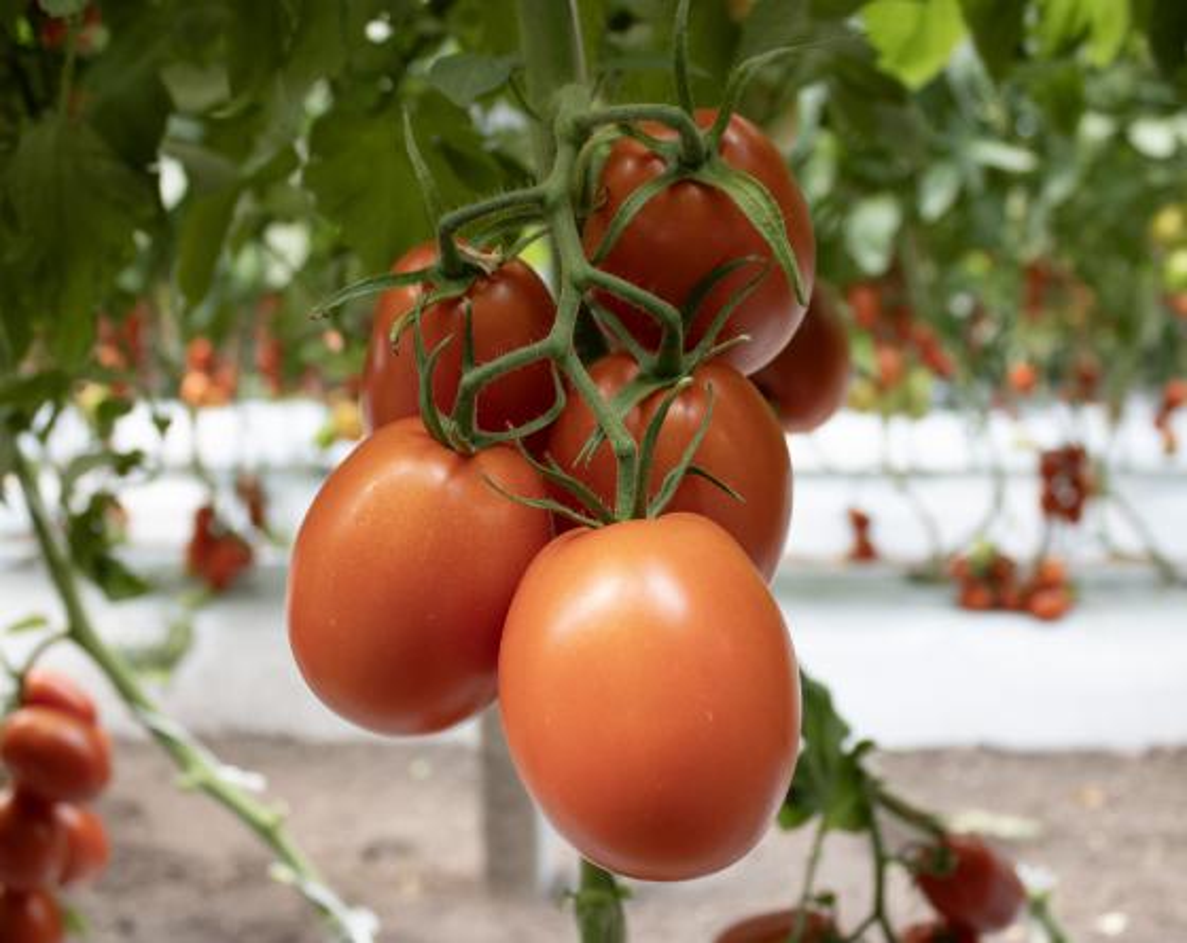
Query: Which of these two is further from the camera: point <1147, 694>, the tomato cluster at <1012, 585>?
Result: the tomato cluster at <1012, 585>
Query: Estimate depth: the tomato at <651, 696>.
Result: 16.0 in
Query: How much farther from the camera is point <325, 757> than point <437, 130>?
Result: 57.7 in
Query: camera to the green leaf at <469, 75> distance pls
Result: 20.2 in
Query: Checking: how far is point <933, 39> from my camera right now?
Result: 30.9 in
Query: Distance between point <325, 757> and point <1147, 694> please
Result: 33.4 in
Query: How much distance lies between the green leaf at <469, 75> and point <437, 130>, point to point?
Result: 5.0 in
